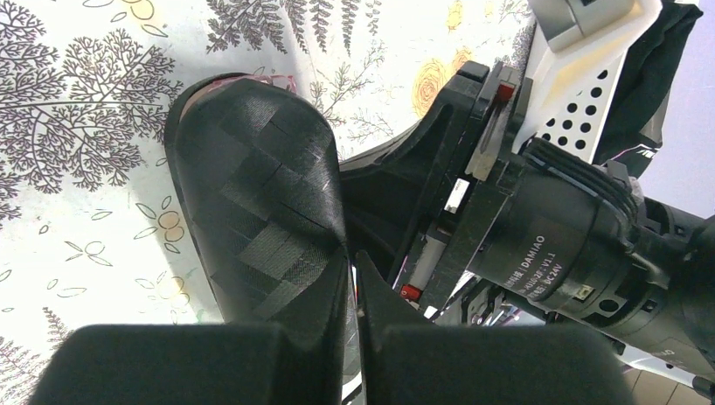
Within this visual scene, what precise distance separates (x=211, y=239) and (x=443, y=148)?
9.3cm

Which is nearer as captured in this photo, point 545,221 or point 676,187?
point 545,221

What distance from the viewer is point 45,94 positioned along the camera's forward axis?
13.4cm

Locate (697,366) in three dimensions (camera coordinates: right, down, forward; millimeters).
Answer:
(121, 58, 131)

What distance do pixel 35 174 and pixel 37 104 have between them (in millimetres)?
26

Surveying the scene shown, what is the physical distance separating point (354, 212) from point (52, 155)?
0.121 meters

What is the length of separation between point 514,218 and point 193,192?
4.59 inches

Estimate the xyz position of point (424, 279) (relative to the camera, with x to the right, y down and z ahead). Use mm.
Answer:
(28, 32, 155)

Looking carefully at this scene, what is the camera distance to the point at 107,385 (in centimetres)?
3.0

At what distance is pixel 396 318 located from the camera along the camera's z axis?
81 mm

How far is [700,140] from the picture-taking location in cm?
51.4

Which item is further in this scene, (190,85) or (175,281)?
(175,281)

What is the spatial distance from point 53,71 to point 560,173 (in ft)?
0.605

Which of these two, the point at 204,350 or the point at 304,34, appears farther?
the point at 304,34

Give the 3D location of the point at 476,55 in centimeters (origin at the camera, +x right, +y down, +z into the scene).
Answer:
(9.7, -11.9, 30.6)

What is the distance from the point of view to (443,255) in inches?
5.54

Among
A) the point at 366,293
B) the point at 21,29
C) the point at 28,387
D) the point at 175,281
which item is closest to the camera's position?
the point at 28,387

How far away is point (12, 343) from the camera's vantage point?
0.150 m

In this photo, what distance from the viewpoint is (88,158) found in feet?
0.486

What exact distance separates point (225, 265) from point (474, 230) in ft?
0.307

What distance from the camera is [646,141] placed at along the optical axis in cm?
31.0

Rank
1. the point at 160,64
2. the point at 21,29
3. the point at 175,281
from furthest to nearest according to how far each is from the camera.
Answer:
the point at 175,281 → the point at 160,64 → the point at 21,29

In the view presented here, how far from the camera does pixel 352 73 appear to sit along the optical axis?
225 mm
